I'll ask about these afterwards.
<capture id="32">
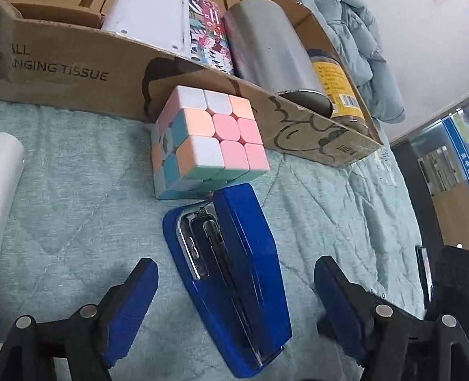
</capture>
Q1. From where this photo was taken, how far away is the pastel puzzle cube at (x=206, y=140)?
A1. 15.6 cm

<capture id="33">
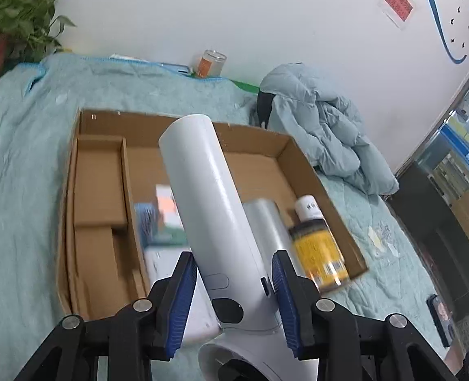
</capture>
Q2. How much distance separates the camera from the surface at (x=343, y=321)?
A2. 6.4 cm

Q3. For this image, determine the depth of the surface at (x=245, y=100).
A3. 90.8 cm

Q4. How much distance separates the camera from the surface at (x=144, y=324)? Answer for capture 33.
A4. 6.8 cm

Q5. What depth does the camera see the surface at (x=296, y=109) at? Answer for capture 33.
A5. 69.4 cm

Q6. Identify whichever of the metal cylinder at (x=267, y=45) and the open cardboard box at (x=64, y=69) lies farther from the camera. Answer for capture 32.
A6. The metal cylinder

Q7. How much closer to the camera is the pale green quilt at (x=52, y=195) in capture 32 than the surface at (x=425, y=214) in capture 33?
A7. 214.6 cm

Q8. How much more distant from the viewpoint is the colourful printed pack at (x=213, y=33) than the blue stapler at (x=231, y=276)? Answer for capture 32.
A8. 7.9 cm

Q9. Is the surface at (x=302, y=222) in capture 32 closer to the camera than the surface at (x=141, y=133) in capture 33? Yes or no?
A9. Yes

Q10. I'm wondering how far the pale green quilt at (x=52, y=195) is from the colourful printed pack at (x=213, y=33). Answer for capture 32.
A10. 23.8 cm

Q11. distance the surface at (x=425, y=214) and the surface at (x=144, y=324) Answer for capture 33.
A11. 316.0 cm

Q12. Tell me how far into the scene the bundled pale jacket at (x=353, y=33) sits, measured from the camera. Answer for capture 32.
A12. 56.5 cm

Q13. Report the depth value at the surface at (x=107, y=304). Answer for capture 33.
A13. 25.2 cm

